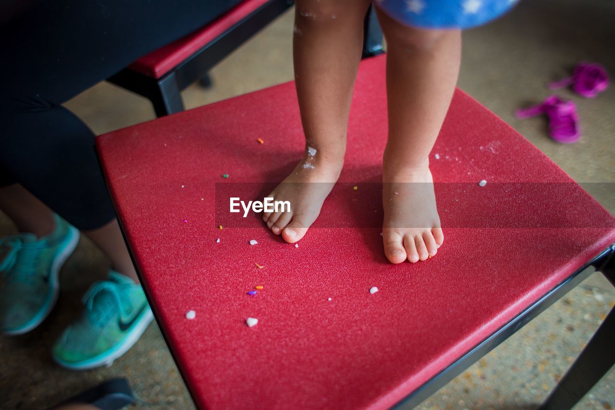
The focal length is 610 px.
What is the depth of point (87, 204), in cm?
84.4
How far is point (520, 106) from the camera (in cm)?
137.0
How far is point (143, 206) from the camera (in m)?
0.71
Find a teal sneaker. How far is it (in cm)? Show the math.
Pixel: (104, 324)
Opposite edges: (66, 366), (140, 285)
Apparent size = √((140 - 66)² + (366 - 285)²) = 110 px
Actual size ≈ 17.0 cm
Distance = focal length × actual size / apparent size = 610 × 17.0 / 110 = 94.3 cm
